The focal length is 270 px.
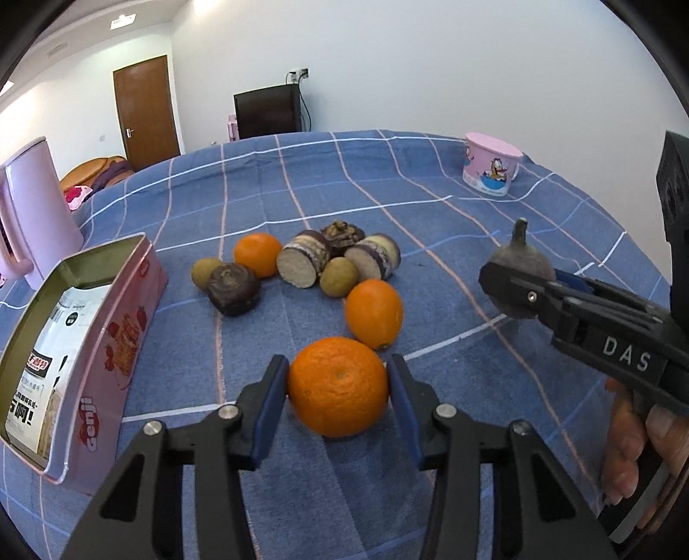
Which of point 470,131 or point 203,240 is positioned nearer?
point 203,240

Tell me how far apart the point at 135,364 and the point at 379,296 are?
0.550 ft

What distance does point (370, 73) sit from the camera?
969 mm

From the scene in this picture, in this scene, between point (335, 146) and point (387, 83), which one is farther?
point (387, 83)

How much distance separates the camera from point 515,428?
0.198ft

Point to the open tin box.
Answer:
(103, 328)

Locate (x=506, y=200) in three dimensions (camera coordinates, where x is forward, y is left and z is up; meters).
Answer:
(0.337, -0.269, 0.150)

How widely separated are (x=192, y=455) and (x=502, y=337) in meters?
0.18

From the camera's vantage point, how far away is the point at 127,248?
0.17 metres

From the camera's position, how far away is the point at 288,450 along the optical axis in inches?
4.17

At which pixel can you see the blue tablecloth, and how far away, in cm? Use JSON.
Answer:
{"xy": [431, 207], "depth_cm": 28.6}

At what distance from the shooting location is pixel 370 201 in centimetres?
29.8

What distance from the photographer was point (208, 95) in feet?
6.54

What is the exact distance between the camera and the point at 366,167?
37.0cm

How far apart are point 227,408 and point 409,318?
0.12m

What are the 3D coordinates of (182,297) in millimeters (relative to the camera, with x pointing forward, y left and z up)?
(183, 123, -2)

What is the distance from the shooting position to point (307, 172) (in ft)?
1.16

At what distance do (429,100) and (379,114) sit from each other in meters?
0.30
